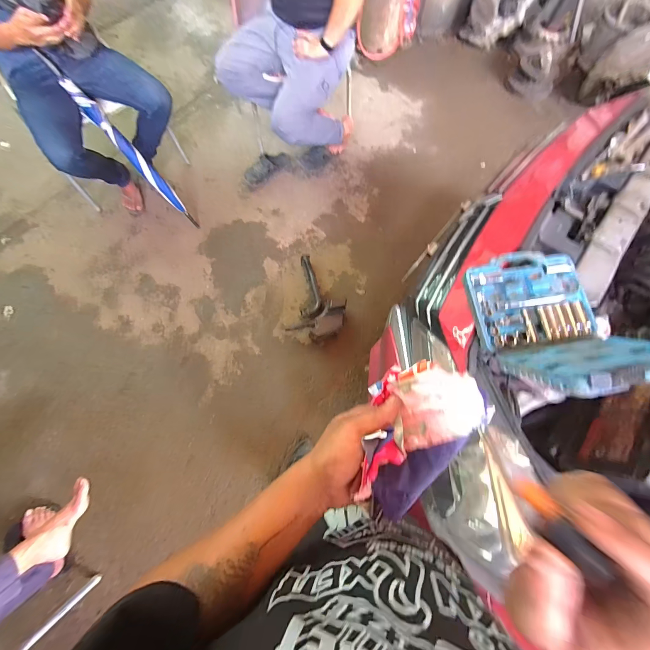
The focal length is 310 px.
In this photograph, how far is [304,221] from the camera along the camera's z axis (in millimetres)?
1615

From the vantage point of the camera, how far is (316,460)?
0.29m

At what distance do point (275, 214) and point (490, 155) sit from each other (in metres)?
1.26

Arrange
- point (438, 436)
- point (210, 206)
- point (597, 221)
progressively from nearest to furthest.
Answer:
point (438, 436) < point (597, 221) < point (210, 206)

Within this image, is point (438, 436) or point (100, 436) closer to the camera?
point (438, 436)

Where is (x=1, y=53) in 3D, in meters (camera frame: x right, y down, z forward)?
(-1.167, -0.978, 1.128)

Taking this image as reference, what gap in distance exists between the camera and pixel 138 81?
1.23 metres

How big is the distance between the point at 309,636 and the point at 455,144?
2168 millimetres

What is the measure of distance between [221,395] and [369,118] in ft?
5.80

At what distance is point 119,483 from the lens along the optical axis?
1.19m

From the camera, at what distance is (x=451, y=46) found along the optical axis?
2095 mm

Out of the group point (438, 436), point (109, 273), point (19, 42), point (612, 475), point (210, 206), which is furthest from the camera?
point (210, 206)

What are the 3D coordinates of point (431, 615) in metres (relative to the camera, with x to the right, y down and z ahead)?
(0.082, 0.222, 0.240)

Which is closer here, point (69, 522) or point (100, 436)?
point (69, 522)

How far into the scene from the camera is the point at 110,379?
129.2 cm

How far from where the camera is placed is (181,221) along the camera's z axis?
1.58 meters

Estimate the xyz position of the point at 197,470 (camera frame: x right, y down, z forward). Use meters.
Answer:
(-0.500, 0.572, 1.231)

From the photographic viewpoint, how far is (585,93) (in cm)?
187.3

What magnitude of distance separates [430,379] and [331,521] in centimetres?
22.3

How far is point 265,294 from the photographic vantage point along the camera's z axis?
1.48 meters

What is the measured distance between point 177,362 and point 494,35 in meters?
2.69

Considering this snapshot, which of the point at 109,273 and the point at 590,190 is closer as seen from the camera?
the point at 590,190

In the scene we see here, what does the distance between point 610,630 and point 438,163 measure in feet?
6.57
